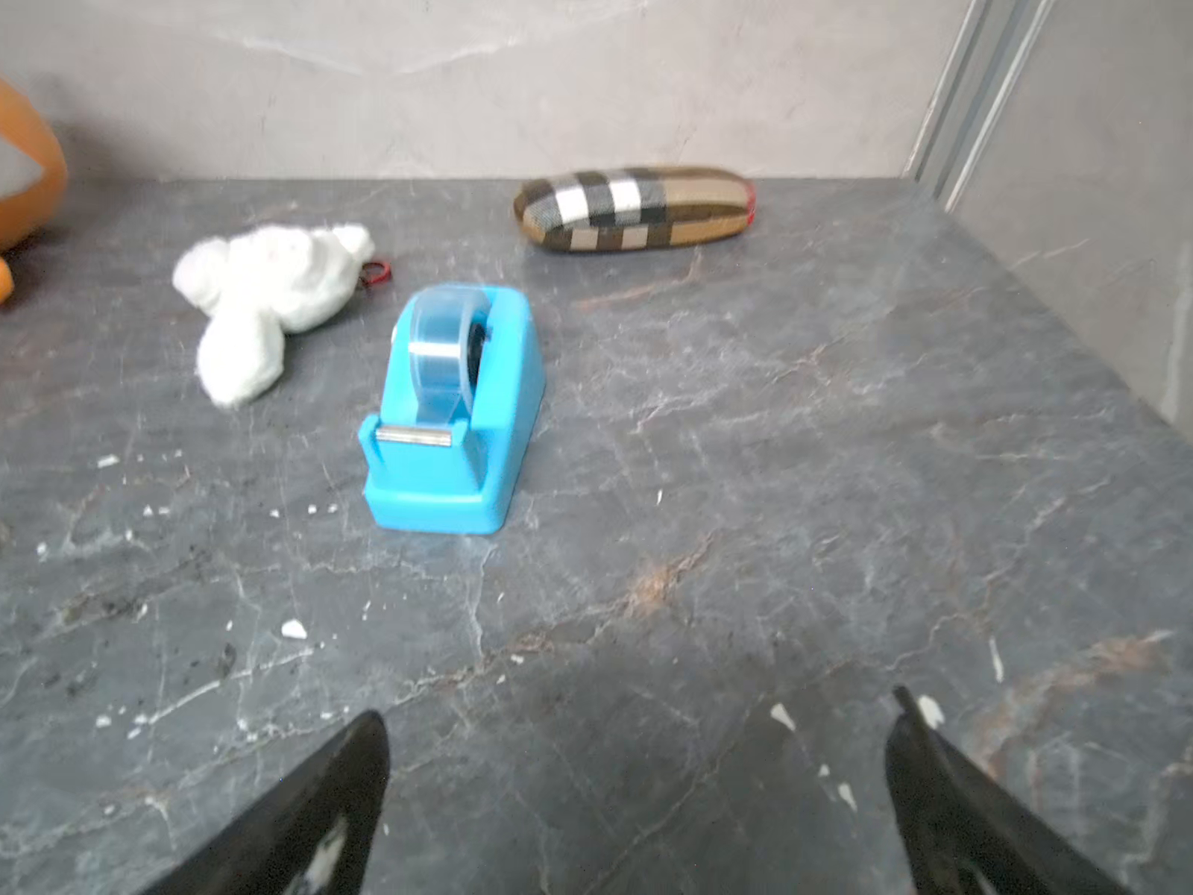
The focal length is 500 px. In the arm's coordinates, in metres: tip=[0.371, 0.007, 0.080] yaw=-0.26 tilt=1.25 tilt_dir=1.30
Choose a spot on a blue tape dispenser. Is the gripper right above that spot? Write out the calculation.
Blue tape dispenser: at (445, 436)
Spot straight below the gripper: (645, 814)
Gap right in the image: about -0.070 m
Gap up in the image: about 0.090 m
Image right, in the arm's axes = (cos(yaw), sin(yaw)) = (cos(-0.26), sin(-0.26)) = (0.966, -0.257)
Image up, in the arm's axes = (-sin(yaw), cos(yaw)) = (0.257, 0.966)
Move = gap right * image right + gap up * image up = -0.070 * (0.966, -0.257) + 0.090 * (0.257, 0.966) = (-0.044, 0.105) m
Goal = tip + move = (0.371, 0.007) + (-0.044, 0.105) = (0.327, 0.112) m
Length of the move = sqrt((-0.044)^2 + 0.105^2) = 0.114 m
Lined up (within 0.02 m)? 0.114 >= 0.02, so no
